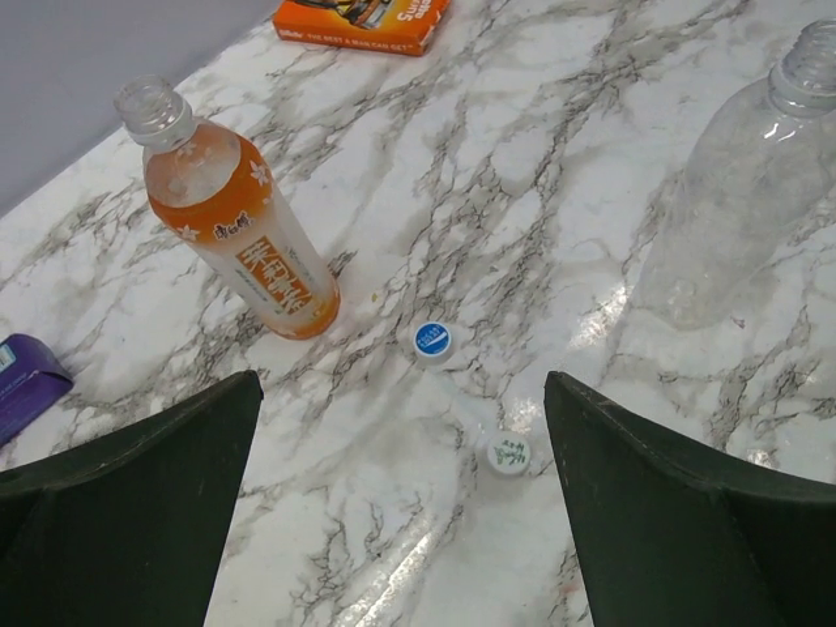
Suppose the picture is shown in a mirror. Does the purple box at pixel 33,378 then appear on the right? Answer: yes
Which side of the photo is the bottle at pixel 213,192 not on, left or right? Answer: right
